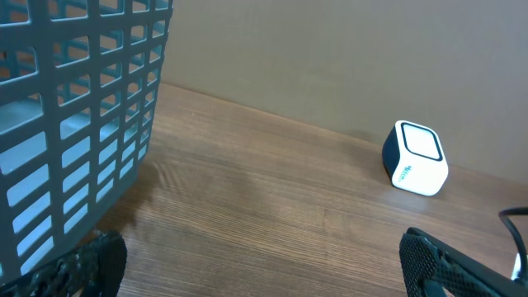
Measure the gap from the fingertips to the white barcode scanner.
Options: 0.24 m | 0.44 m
0.44 m
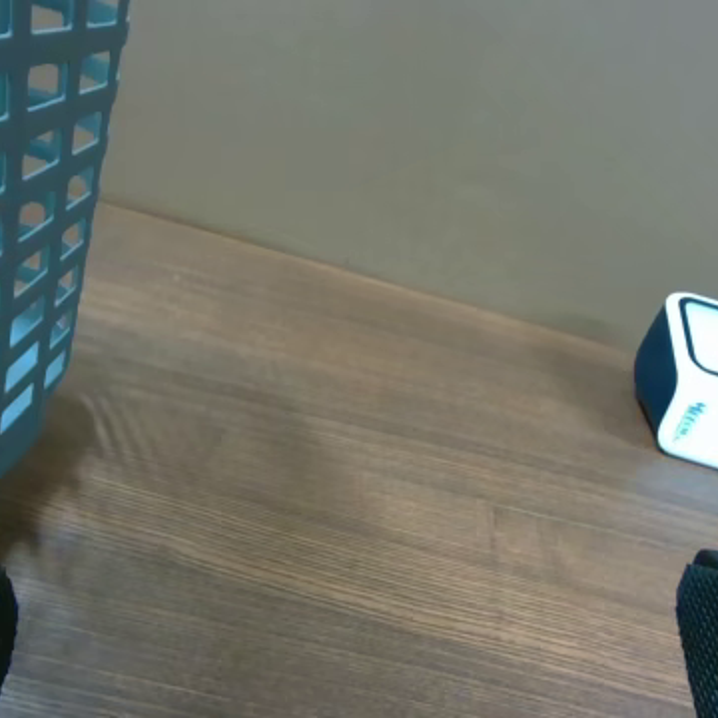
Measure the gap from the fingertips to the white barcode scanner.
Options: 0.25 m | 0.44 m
0.44 m
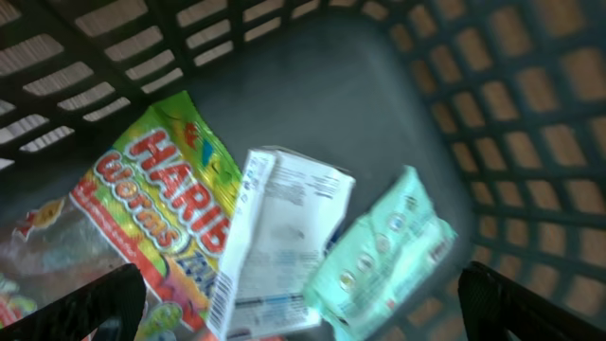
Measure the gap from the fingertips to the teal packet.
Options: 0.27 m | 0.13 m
0.13 m
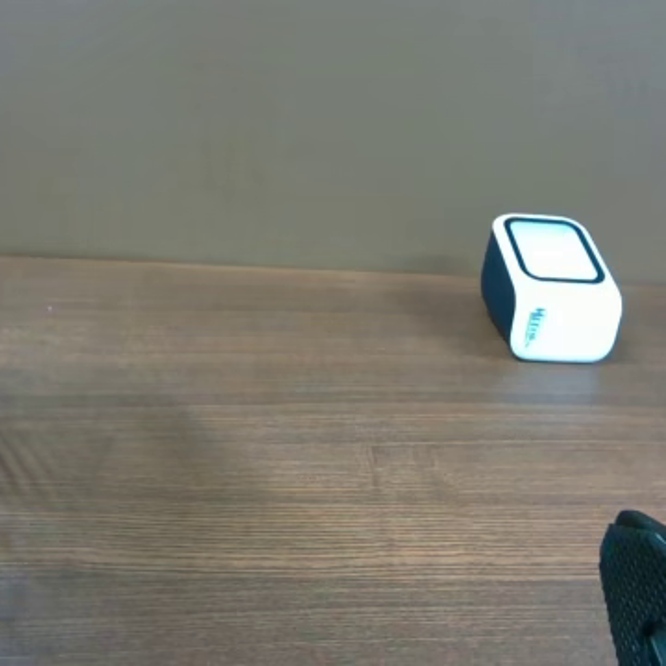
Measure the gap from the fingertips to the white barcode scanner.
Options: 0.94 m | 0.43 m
0.43 m
